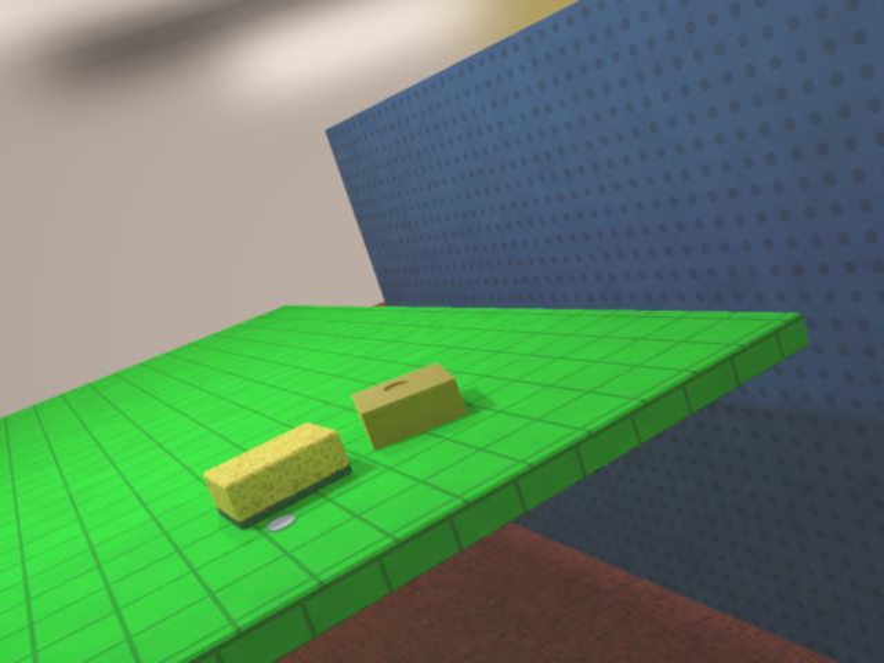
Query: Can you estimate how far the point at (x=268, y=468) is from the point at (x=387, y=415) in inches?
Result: 5
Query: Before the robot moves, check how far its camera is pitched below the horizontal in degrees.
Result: 12
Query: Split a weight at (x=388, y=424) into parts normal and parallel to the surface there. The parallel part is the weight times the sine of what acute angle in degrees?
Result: 90
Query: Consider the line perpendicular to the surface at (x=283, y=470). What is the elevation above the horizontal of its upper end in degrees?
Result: 0
